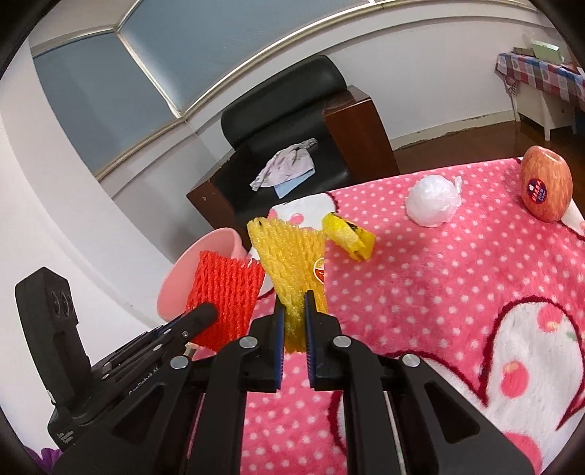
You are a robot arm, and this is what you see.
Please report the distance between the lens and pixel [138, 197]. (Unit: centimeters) 107.0 cm
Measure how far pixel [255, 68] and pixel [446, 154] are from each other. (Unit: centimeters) 128.9 cm
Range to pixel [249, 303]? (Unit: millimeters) 193 mm
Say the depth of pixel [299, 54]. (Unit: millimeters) 1007 mm
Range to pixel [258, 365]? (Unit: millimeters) 70 mm
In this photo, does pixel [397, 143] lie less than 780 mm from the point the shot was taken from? no
